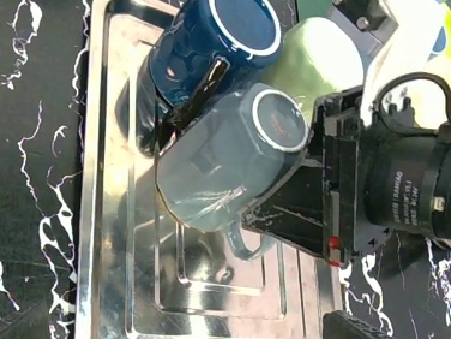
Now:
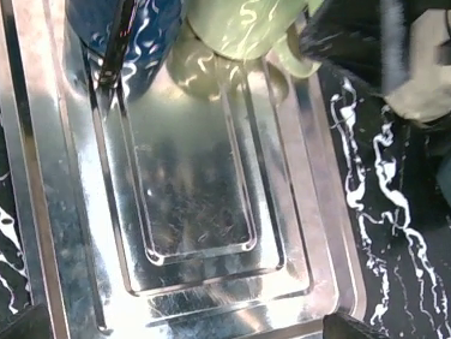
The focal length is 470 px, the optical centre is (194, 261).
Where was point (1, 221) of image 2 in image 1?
[61, 212]
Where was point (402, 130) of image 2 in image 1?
hidden
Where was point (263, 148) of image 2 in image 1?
hidden
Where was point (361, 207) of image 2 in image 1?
[348, 284]
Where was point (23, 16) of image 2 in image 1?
[114, 56]
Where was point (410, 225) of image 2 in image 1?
[383, 310]
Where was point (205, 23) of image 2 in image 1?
hidden
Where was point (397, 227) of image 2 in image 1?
[373, 309]
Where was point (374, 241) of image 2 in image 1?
[355, 315]
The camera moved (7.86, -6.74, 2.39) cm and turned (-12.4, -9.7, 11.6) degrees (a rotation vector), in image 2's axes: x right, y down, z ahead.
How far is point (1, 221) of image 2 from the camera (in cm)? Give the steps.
Same point in image 1: (61, 212)
Lens distortion: small
With the camera's turn undone = (61, 212) rotated by (12.4, 9.7, -11.6) degrees = (122, 130)
Shift in x = 122 - 1 = 121 px
Pixels from centre = 122 - 194 = -72 px
Depth = (focal length × move right - pixels from centre × move ahead) / shift = (470 × 7.86 - (-72) × 2.39) / 121 = (3694.2 - (-172.08)) / 121 = 3866.28 / 121 = 32.0 cm
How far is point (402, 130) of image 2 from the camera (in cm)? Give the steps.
Same point in image 1: hidden, so can't triangulate
Depth ≈ 43.8 cm
